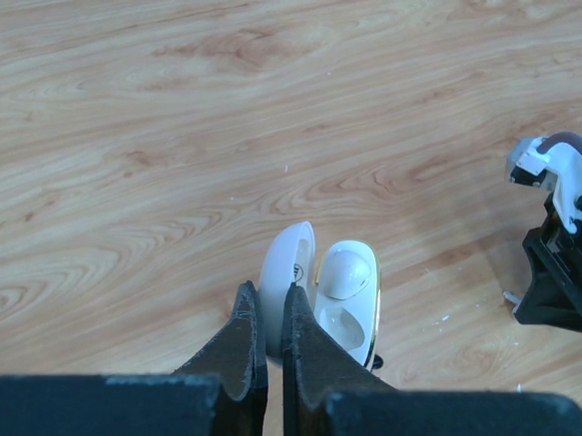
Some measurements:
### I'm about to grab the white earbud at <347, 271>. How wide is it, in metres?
0.016

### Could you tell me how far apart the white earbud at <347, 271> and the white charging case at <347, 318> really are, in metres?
0.016

